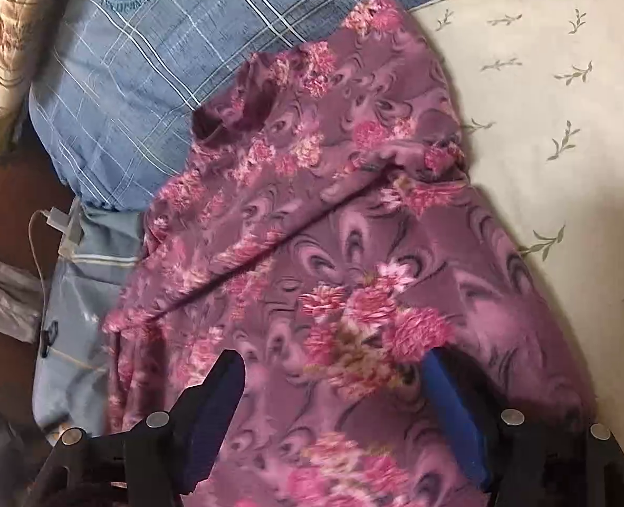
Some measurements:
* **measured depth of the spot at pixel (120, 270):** 20.5 inches
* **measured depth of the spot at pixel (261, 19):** 11.7 inches
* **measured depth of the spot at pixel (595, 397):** 2.6 inches
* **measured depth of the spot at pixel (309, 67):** 9.3 inches
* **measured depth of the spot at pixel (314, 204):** 6.6 inches
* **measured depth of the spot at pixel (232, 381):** 4.0 inches
